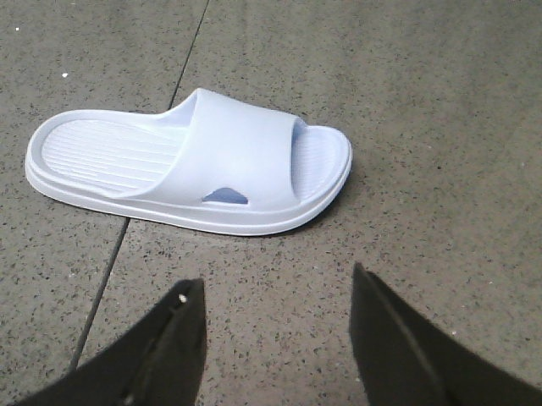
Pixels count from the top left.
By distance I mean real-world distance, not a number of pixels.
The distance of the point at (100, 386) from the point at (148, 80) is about 38.0cm.
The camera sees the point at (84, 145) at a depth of 31.4cm.
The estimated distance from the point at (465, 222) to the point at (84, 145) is 29.0cm.
